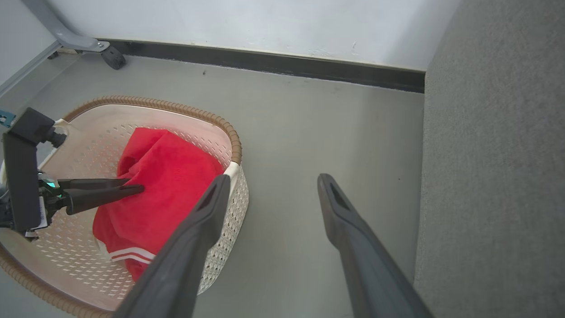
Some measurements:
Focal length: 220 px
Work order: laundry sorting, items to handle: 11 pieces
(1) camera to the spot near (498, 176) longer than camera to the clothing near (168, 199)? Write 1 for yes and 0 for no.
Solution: 0
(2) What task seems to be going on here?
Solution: A robot seems to be handling a piece of laundry in a basket.
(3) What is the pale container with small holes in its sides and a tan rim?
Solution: It is a basket.
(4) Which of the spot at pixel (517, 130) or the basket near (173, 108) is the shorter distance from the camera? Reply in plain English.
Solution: Comparing the spot at pixel (517, 130) with the basket near (173, 108), the nearer to the camera is the spot at pixel (517, 130).
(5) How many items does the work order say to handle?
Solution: The work order says to handle 11 pieces.
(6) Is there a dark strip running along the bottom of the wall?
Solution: Yes, there is.
